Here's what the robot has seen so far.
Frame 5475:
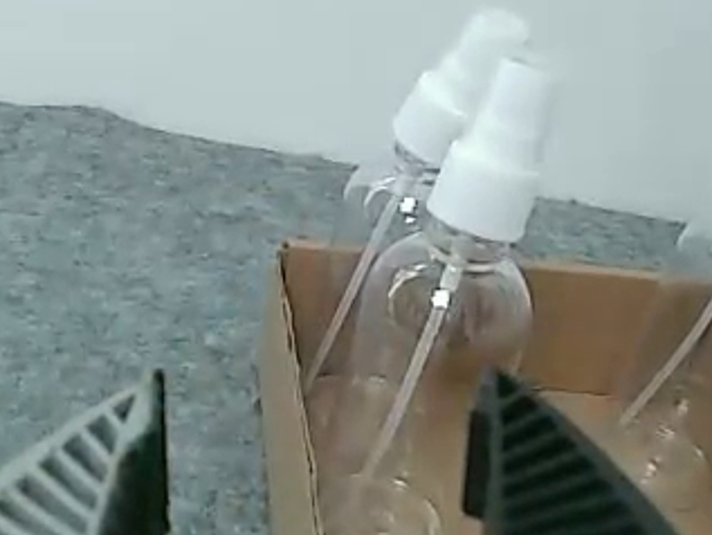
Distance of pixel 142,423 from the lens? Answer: 11.5 cm
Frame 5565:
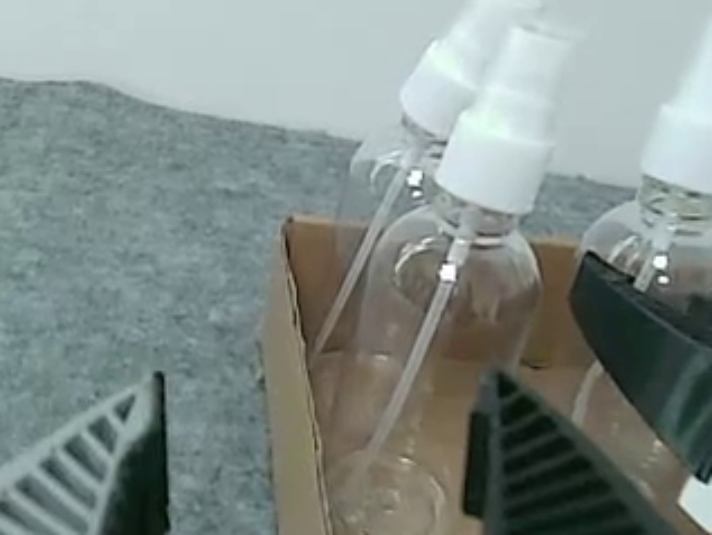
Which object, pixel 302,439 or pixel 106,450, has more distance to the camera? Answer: pixel 302,439
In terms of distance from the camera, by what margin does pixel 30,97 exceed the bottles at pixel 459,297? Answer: 20.9 cm
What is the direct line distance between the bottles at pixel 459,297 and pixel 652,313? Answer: 4.4 cm
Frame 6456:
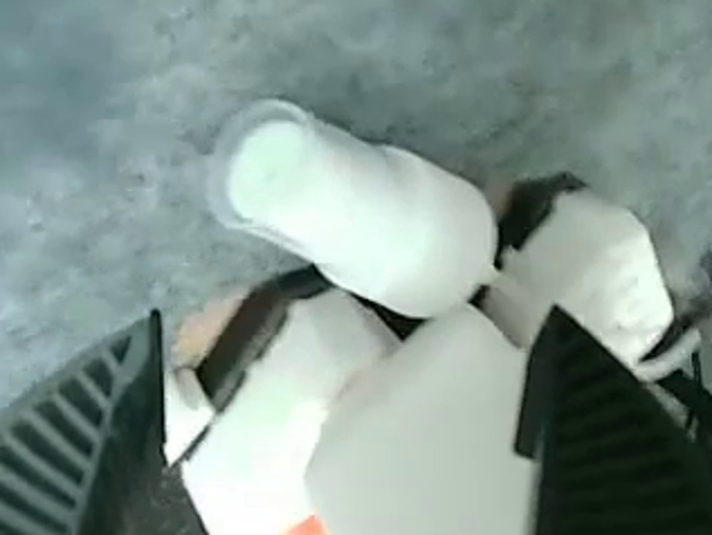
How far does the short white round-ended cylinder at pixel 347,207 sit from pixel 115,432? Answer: 5.2 cm
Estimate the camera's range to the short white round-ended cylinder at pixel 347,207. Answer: 14.5 cm
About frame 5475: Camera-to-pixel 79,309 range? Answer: 35.4 cm
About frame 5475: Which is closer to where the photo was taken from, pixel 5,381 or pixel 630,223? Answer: pixel 5,381
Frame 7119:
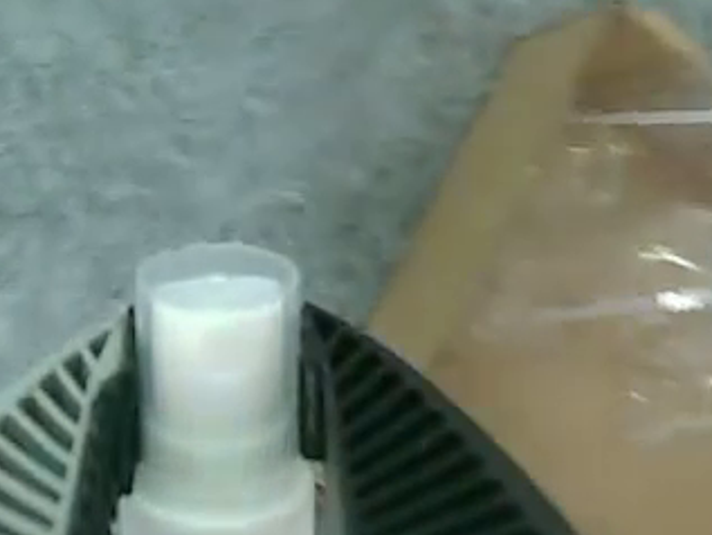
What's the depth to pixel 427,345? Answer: 27.6 cm
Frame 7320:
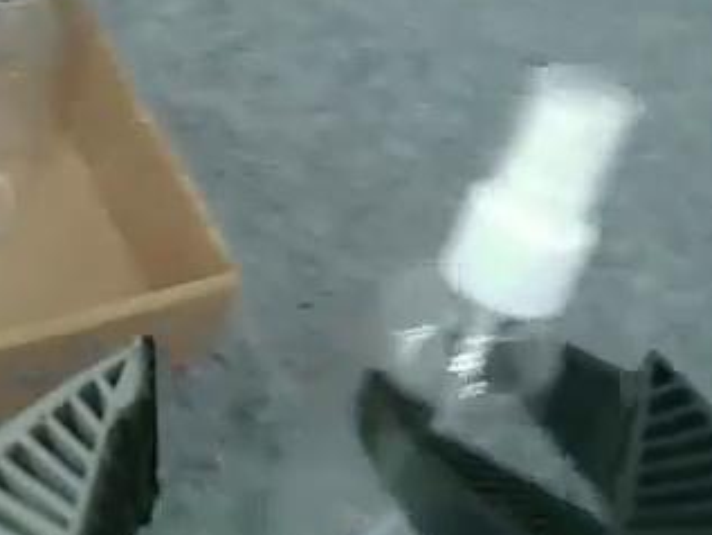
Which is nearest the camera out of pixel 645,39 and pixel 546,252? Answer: pixel 546,252
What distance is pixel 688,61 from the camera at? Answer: 59.5 cm
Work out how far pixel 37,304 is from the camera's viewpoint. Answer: 33.4 cm
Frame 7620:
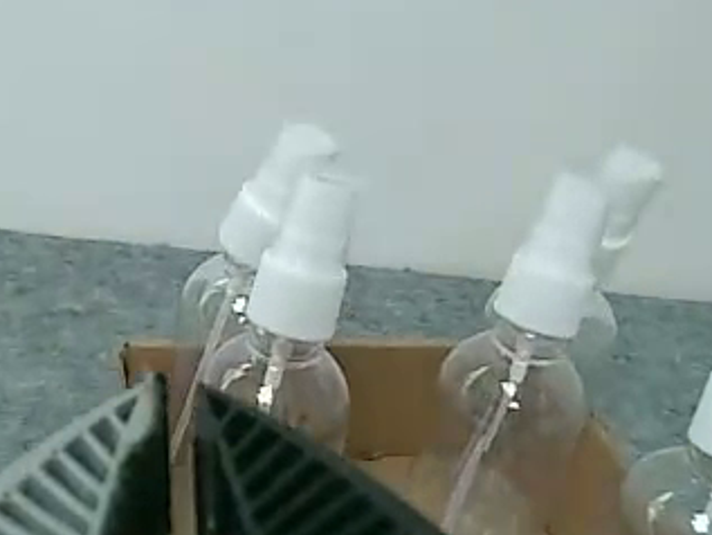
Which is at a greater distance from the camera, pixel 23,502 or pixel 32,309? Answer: pixel 32,309
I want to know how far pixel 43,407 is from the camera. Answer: 37.7 cm
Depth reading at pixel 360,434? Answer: 38.2 cm
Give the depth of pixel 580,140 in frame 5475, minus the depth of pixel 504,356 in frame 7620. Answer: 20.6 cm
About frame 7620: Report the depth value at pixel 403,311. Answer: 49.1 cm
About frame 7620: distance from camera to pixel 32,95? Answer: 45.6 cm
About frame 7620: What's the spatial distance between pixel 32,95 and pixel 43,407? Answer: 15.8 cm
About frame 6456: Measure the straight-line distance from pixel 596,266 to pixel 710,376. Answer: 10.2 cm
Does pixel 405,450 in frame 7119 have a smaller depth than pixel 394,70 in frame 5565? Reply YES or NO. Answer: YES
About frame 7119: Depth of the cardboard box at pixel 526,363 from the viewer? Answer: 31.6 cm
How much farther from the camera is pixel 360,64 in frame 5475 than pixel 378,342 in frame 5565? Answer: 20.9 cm
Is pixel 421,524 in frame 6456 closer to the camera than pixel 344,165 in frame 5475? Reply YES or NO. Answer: YES
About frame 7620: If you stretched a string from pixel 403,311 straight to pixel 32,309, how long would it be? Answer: 17.3 cm
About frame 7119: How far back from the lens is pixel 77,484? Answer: 9.9 cm
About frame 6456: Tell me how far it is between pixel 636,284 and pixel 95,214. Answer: 11.2 cm
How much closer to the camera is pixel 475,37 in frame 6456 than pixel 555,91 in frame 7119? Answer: 14.6 cm
